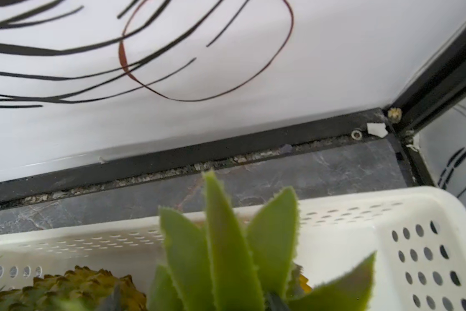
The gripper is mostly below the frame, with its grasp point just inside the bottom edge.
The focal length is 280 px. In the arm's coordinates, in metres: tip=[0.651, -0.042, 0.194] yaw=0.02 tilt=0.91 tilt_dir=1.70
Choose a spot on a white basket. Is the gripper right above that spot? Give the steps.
White basket: at (416, 224)
Going straight down, the gripper lands at: (193, 306)
Offset right in the image ≈ 0.147 m
Offset up in the image ≈ 0.046 m
Image right, in the arm's axes = (cos(yaw), sin(yaw)) = (cos(0.02), sin(0.02)) = (1.000, 0.020)
Image up, in the arm's axes = (-sin(yaw), cos(yaw)) = (-0.020, 1.000)
Move = offset right × image right + offset up × image up = 0.147 × (1.000, 0.020) + 0.046 × (-0.020, 1.000) = (0.146, 0.049) m
Target = tip + move = (0.651, -0.042) + (0.146, 0.049) = (0.797, 0.007) m
Distance to move = √(0.146² + 0.049²) = 0.154 m
Lined up (within 0.02 m)? 0.154 ≥ 0.02, so no
